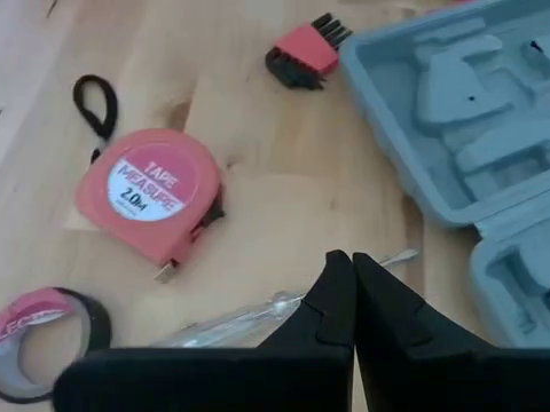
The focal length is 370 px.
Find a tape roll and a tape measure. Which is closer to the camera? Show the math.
Tape roll: at (9, 383), depth ≈ 14.1 cm
Tape measure: at (149, 190), depth ≈ 16.5 cm
Comparison: 14.1 < 16.5
Closer to the camera: tape roll
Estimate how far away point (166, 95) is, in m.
0.21
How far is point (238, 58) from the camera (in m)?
0.23
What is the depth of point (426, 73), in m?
0.21
